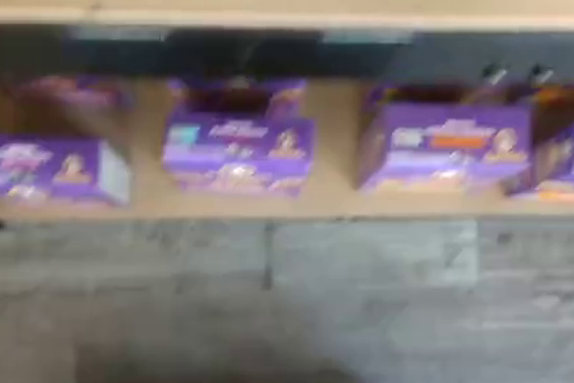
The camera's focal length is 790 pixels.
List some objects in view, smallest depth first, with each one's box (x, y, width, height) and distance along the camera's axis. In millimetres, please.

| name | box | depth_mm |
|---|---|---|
| purple box | [163, 113, 152, 83] | 749 |
| purple box | [358, 103, 174, 88] | 759 |
| purple box | [169, 78, 138, 40] | 860 |
| purple box | [8, 75, 126, 34] | 886 |

